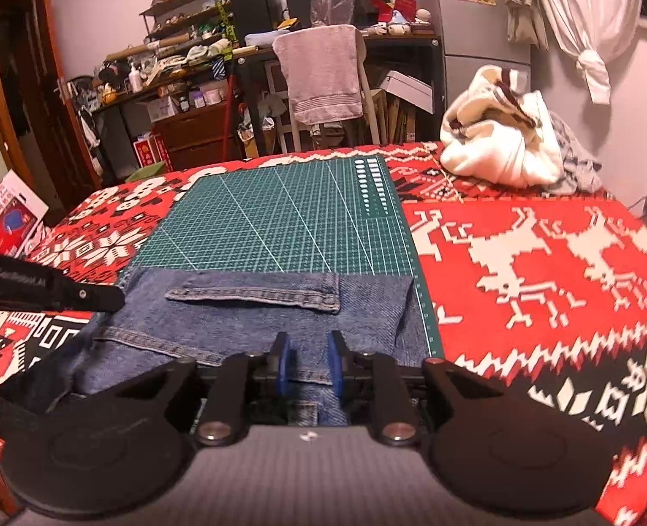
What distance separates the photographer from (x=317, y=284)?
19.2 centimetres

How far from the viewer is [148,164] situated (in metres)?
1.802

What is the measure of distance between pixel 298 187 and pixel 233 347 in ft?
0.878

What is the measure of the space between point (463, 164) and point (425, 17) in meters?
1.358

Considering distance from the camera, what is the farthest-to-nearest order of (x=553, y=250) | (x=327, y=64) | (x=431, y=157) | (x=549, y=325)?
(x=327, y=64), (x=431, y=157), (x=553, y=250), (x=549, y=325)

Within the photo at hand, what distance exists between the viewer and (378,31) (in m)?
1.223

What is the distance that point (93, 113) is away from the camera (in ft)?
4.856

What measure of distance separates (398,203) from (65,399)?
13.55 inches

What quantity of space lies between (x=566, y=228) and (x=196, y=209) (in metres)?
0.439

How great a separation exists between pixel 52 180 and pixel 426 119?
9.784ft

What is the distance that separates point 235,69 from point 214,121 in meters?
0.328

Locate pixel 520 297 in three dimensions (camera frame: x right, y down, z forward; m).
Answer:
(0.148, 0.026, 0.200)

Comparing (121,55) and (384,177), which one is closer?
(384,177)

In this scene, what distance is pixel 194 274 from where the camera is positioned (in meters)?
0.225

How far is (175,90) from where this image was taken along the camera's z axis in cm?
144.1

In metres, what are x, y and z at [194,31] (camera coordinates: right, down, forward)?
(-0.777, -1.438, 1.415)

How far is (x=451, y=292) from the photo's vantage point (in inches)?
8.51

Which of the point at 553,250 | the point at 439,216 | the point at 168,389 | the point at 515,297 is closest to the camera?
the point at 168,389

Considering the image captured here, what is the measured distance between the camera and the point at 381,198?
0.336 meters

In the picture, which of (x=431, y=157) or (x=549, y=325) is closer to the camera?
(x=549, y=325)

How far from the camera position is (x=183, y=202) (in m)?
0.407

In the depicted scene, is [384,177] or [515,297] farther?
[384,177]

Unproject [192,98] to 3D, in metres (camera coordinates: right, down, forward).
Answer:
(-0.746, -0.952, 1.514)
